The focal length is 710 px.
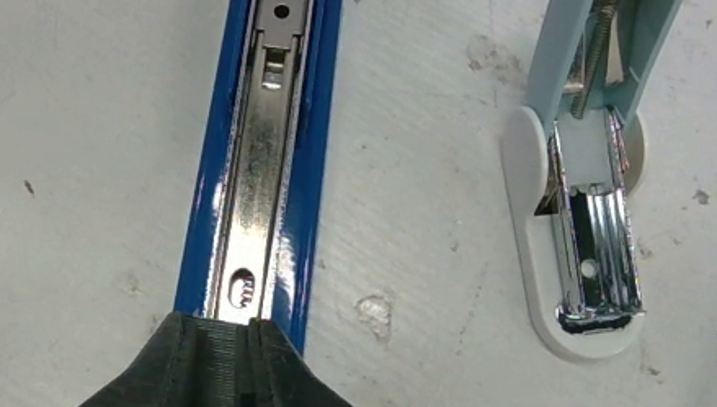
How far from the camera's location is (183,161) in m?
0.20

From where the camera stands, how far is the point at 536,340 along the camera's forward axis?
19.8cm

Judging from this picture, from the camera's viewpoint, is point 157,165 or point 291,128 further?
point 157,165

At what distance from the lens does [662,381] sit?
7.87 inches

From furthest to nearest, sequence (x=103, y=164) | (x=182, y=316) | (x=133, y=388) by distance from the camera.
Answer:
(x=103, y=164) → (x=182, y=316) → (x=133, y=388)

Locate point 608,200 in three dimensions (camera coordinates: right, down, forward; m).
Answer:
(0.061, 0.000, 0.191)

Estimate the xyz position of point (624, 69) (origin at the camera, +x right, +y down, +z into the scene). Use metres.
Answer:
(0.060, -0.031, 0.178)

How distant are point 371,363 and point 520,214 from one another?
0.184 feet

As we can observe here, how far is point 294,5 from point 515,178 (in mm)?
74

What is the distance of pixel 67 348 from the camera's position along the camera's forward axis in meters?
0.18

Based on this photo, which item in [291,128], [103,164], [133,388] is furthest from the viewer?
[103,164]

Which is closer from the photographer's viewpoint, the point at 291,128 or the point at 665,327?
the point at 291,128

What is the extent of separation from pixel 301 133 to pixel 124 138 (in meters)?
0.06

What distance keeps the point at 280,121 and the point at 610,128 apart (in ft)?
0.27

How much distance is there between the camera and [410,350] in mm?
193

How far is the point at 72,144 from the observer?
0.635 ft

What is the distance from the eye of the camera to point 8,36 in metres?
0.20

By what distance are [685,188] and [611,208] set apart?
0.04m

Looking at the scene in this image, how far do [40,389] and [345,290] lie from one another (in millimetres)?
87

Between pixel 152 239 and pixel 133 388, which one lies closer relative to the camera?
pixel 133 388

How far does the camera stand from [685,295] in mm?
206

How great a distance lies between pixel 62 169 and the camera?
19.1 cm

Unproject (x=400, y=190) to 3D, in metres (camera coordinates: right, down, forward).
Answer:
(0.011, -0.003, 0.203)
